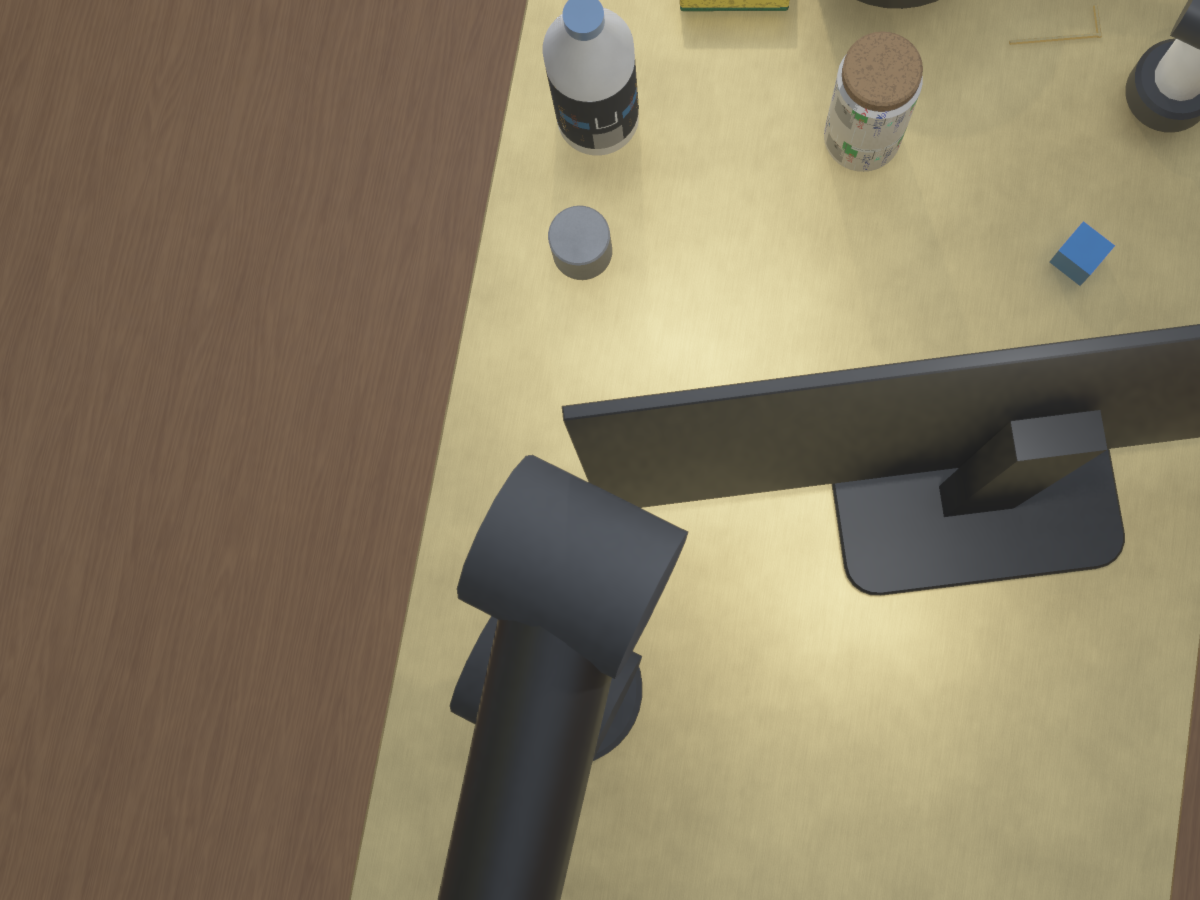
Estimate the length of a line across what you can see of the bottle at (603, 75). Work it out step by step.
Real size ~ 6.7 cm
Edges: (548, 81), (635, 73)
Size in the image = sqrt((635 - 548)**2 + (81 - 73)**2) = 87 px
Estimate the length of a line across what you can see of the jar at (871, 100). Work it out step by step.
Real size ~ 6.1 cm
Edges: (834, 87), (910, 115)
Size in the image = sqrt((910 - 834)**2 + (115 - 87)**2) = 81 px
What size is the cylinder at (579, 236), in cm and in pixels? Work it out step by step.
Real size ~ 5.9 cm
Edges: (571, 207), (591, 278)
Size in the image = sqrt((591 - 571)**2 + (278 - 207)**2) = 74 px
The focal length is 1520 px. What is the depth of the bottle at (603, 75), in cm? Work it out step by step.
Distance = focal length * real size / size in the image = 1520 * 6.7 / 87 = 117.1 cm
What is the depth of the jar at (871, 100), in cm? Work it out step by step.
Distance = focal length * real size / size in the image = 1520 * 6.1 / 81 = 114.5 cm
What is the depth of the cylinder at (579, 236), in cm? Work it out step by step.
Distance = focal length * real size / size in the image = 1520 * 5.9 / 74 = 121.2 cm
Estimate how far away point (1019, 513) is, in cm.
119.6
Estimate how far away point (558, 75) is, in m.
1.144
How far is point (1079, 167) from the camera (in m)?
1.252
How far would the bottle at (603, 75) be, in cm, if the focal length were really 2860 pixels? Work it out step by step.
Distance = focal length * real size / size in the image = 2860 * 6.7 / 87 = 220.3 cm
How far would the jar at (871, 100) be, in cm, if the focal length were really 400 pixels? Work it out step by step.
Distance = focal length * real size / size in the image = 400 * 6.1 / 81 = 30.1 cm
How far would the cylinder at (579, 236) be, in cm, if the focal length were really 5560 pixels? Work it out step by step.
Distance = focal length * real size / size in the image = 5560 * 5.9 / 74 = 443.3 cm
